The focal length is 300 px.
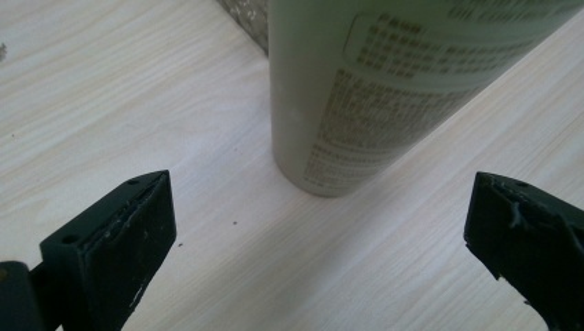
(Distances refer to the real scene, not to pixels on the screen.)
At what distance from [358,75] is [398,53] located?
0.014 m

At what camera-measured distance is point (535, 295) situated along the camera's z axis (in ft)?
0.225

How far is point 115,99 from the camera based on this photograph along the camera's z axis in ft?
0.699

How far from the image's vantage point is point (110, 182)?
194mm

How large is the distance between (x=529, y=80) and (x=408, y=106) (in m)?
0.214

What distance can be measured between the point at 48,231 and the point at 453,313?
0.829 ft

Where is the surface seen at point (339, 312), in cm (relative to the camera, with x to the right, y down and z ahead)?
(2.8, 8.7, 17.7)

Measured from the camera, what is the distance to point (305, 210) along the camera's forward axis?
0.640 feet

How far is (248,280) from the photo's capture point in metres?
0.180

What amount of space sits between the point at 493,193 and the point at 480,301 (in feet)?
0.467

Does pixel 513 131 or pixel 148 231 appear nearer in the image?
pixel 148 231

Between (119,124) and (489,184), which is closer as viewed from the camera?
(489,184)

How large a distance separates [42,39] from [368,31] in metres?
0.268

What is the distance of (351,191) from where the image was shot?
0.619 ft

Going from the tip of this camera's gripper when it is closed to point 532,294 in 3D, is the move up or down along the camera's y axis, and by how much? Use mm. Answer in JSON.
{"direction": "down", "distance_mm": 22}

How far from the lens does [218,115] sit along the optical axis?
21.3 cm

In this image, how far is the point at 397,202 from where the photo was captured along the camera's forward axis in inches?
7.85

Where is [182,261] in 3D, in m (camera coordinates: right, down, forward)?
(-0.067, 0.058, 0.182)

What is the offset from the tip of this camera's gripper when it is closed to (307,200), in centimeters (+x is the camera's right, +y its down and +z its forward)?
(0.1, 1.5, 8.3)

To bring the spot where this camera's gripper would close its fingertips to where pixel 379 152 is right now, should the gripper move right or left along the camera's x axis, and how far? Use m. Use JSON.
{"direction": "right", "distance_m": 0.027}

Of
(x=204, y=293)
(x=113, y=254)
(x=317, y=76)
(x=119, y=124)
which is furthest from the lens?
(x=119, y=124)

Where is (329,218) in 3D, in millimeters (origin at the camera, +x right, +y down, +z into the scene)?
(24, 34, 194)

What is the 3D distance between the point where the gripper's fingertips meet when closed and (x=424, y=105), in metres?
0.046

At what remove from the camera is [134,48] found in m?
0.227

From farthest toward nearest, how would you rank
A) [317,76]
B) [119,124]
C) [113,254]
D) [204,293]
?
[119,124] > [204,293] > [317,76] > [113,254]

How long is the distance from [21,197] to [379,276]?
0.231 meters
